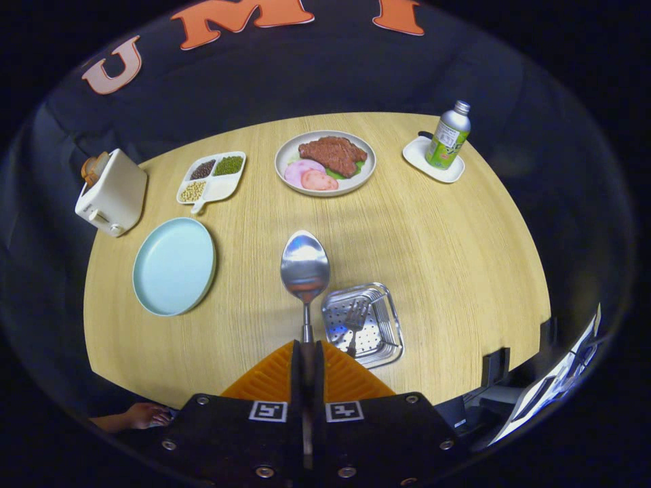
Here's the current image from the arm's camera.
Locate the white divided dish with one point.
(211, 177)
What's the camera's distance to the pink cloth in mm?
I don't see any pink cloth in this image.
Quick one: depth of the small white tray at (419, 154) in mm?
The camera sees the small white tray at (419, 154) at a depth of 447 mm.
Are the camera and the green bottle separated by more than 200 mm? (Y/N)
Y
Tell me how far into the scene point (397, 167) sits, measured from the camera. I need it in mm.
In camera coordinates, point (397, 167) has a depth of 435 mm.
